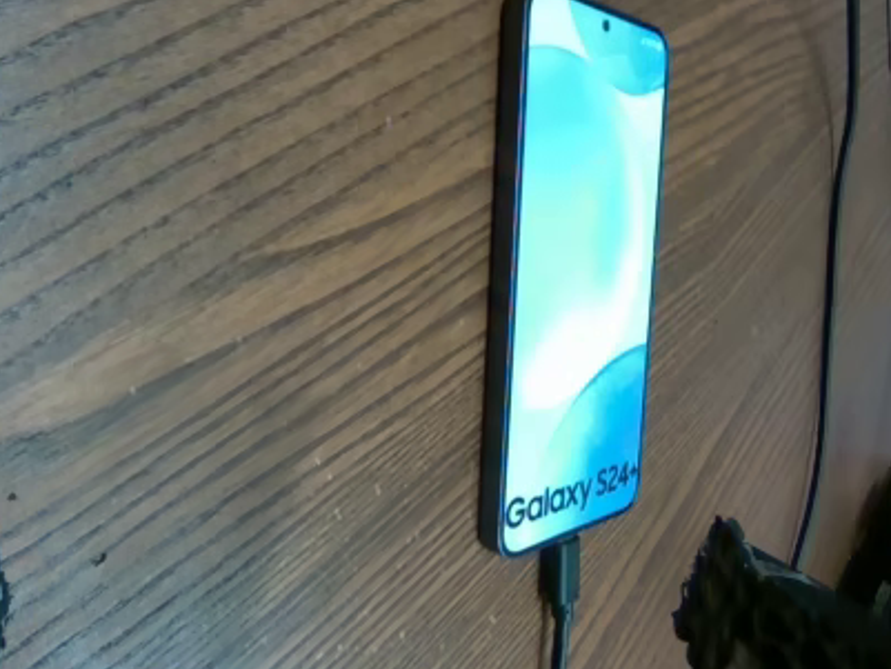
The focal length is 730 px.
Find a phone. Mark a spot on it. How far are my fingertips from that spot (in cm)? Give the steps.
Where the fingertips would meet: pixel (352, 573), depth ≈ 9.5 cm
Phone: pixel (583, 56), depth ≈ 20.2 cm
Ahead = object depth - fingertip depth = 20.2 - 9.5 = 10.7 cm
Right of the fingertips ≈ 6.4 cm
Down from the fingertips ≈ -10.7 cm
Straight-line distance = sqrt(ahead^2 + right^2 + down^2) = sqrt(10.7^2 + 6.4^2 + (-10.7)^2) = 16.4 cm
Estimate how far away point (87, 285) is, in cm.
12.6
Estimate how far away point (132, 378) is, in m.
0.133
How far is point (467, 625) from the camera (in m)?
0.207
